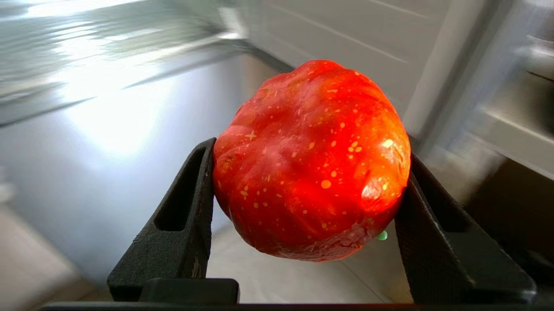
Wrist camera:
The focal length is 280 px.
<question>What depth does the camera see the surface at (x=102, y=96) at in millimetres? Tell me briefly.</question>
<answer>About 559 mm.</answer>
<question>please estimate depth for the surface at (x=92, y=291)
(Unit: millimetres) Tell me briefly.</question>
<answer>Approximately 1020 mm.</answer>
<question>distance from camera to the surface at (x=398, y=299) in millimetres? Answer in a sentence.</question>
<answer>It's 946 mm away.</answer>
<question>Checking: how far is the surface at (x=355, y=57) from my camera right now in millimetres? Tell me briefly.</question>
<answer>Depth: 386 mm.</answer>
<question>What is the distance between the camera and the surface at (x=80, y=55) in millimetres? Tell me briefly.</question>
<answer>Depth: 498 mm.</answer>
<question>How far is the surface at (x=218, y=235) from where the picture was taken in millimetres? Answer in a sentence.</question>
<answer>It's about 1124 mm away.</answer>
